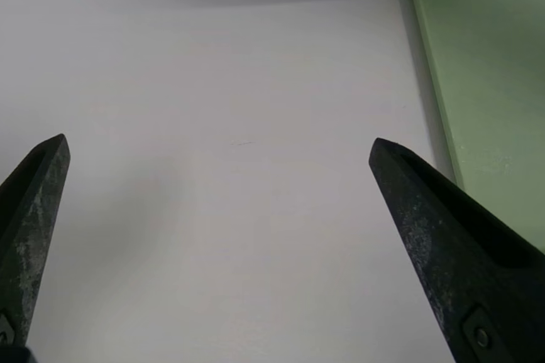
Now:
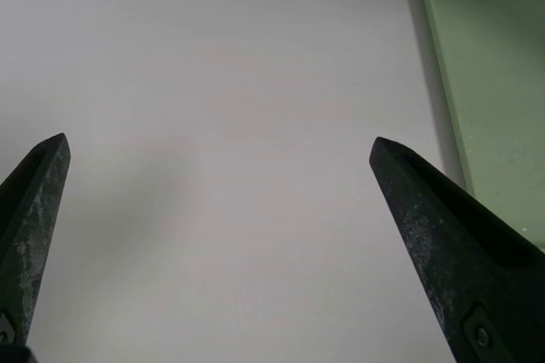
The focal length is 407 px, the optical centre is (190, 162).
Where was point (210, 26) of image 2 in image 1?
[215, 40]
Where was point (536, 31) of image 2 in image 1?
[523, 50]
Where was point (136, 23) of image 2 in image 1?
[144, 36]
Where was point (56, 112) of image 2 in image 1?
[60, 118]
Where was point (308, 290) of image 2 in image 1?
[308, 293]
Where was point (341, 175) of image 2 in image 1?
[340, 183]
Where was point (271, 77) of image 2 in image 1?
[273, 89]
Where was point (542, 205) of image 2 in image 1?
[531, 214]
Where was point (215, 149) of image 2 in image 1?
[218, 156]
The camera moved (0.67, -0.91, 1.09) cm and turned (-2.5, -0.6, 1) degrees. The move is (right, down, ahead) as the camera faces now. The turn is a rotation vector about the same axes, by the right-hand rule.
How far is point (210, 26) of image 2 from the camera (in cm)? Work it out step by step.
Match in image 1: (215, 40)
Lens distortion: small
With the camera's turn undone = (215, 40) rotated by (2.5, 0.6, -1) degrees = (217, 20)
Shift in x = 217 - 210 = 7 px, too small to triangulate
Estimated depth ≈ 33.0 cm
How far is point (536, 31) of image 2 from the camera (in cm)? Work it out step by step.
Match in image 1: (523, 50)
Lens distortion: too large to triangulate
Estimated depth ≈ 30.1 cm
